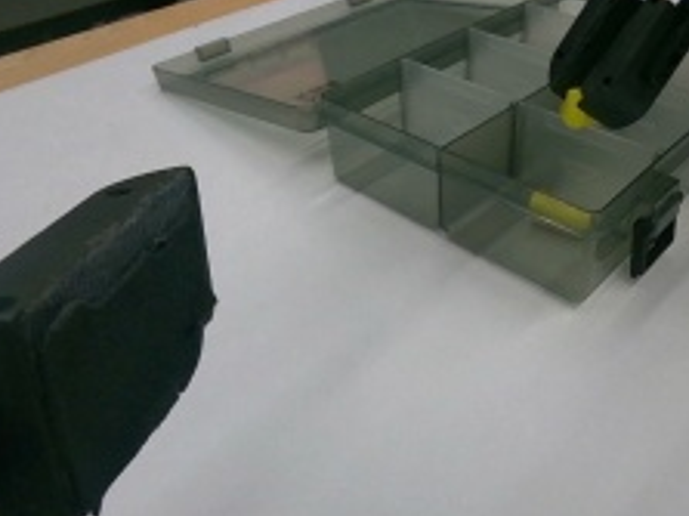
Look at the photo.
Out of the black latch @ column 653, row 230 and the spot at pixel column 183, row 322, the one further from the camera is the black latch @ column 653, row 230.
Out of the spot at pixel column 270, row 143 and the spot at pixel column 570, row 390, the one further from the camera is the spot at pixel column 270, row 143.
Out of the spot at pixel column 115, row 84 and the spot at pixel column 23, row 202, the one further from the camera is the spot at pixel column 115, row 84.
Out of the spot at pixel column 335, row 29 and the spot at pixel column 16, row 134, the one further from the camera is the spot at pixel column 335, row 29.
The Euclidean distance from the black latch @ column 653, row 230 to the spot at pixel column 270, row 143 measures 18.4 cm.
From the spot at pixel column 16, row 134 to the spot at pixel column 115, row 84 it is 6.0 cm.
